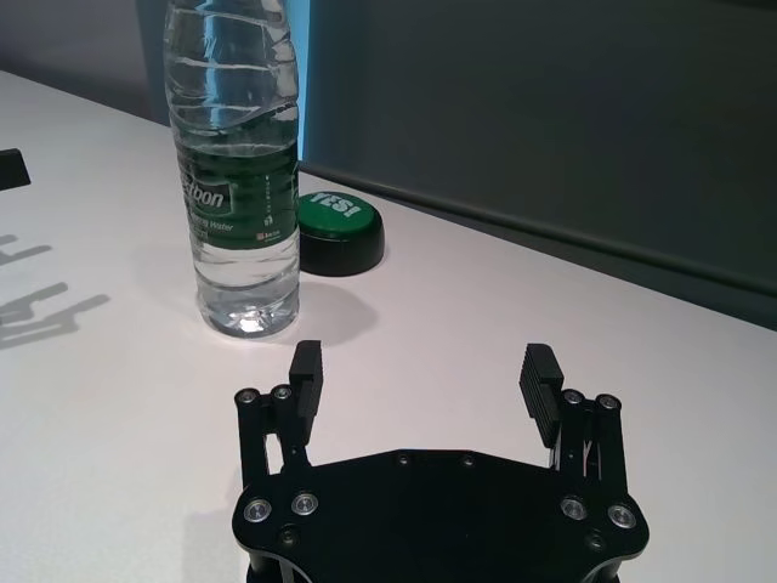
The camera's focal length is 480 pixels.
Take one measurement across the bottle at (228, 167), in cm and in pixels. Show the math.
Actual size ≈ 5.9 cm
Opposite edges: (180, 169), (296, 166)
Size in pixels = √((296 - 180)² + (169 - 166)²) = 116 px
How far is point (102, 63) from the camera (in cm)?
61.2
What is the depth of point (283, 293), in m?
0.297
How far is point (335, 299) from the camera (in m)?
0.347
